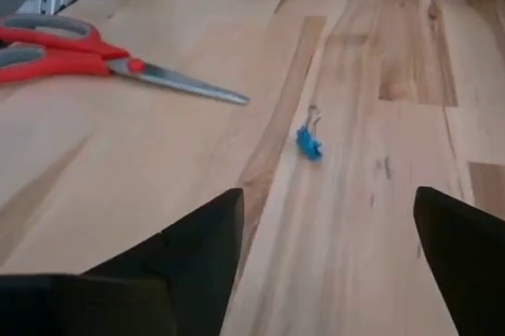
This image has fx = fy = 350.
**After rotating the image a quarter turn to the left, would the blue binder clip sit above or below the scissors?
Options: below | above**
above

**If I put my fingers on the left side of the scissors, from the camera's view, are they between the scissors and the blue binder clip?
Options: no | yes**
no

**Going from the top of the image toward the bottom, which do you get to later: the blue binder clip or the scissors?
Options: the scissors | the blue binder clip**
the blue binder clip

